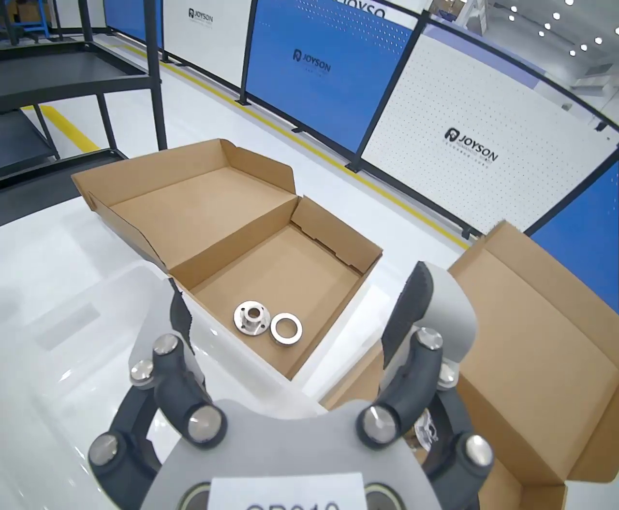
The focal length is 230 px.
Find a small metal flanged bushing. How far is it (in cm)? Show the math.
Pixel: (252, 319)
Opposite edges: (243, 302), (259, 333)
Size in the image = √((259 − 243)² + (333 − 302)²) = 35 px
Actual size ≈ 5.3 cm
Depth = focal length × actual size ÷ size in the image = 230 × 5.3 ÷ 35 = 34.8 cm
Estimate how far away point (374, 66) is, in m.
1.12
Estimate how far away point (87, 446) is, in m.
0.22
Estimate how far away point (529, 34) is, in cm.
126.4
